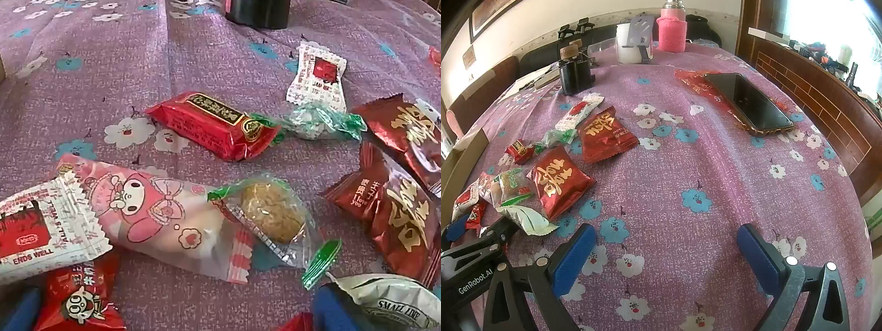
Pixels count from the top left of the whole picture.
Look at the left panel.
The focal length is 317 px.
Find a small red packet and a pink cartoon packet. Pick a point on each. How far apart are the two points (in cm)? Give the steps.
Small red packet: at (75, 310), depth ≈ 9.5 cm
Pink cartoon packet: at (154, 217), depth ≈ 11.4 cm
Gap in the image plane ≈ 3.9 cm
Depth gap = 11.4 - 9.5 = 1.9 cm
Straight-line distance = √(gap in the image plane² + depth gap²) = √(3.9² + 1.9²) = 4.3 cm
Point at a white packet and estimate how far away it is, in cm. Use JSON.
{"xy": [390, 302], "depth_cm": 9.1}
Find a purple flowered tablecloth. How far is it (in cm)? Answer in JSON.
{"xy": [104, 74], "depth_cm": 19.8}
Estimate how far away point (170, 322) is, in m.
0.11
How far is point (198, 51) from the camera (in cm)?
21.1
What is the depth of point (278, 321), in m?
0.11
